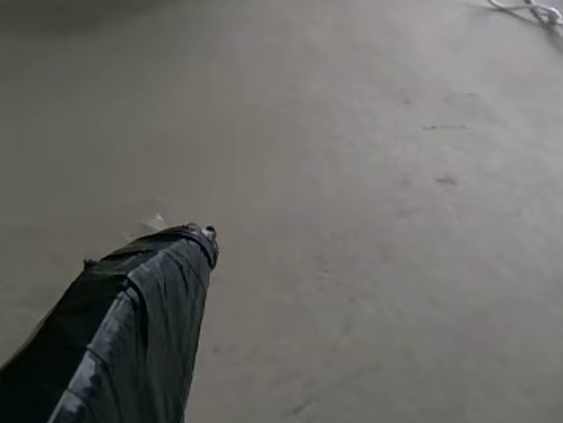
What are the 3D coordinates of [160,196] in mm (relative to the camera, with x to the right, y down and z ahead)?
(-41, -5, 219)

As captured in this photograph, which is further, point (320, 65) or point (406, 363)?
point (320, 65)

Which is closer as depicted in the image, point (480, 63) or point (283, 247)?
point (283, 247)

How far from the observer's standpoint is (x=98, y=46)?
27.7 centimetres

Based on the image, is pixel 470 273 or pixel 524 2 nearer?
pixel 470 273

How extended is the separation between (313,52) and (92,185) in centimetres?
12.8

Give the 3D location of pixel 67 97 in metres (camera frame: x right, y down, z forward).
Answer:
(-0.082, -0.044, 0.251)

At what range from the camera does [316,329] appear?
186 millimetres

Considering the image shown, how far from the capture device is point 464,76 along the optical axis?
11.74 inches

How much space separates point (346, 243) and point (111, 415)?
0.494 feet

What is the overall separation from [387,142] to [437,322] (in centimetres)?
8.9

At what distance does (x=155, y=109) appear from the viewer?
0.25m

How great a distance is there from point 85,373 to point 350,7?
30.2 centimetres

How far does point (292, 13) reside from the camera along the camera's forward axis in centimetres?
31.8

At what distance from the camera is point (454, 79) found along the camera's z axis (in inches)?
11.60

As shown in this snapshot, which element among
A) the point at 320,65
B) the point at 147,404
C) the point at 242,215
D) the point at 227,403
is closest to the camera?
the point at 147,404

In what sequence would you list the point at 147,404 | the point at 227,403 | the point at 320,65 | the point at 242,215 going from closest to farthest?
the point at 147,404 → the point at 227,403 → the point at 242,215 → the point at 320,65

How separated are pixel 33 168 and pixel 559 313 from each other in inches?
7.27

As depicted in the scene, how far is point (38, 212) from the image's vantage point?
0.685 feet

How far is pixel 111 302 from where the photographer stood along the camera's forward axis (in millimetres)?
72

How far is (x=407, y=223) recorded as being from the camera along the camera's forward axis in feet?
0.73

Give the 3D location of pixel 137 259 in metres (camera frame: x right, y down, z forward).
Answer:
(-0.018, 0.006, 0.083)

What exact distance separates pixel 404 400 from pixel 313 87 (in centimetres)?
15.1
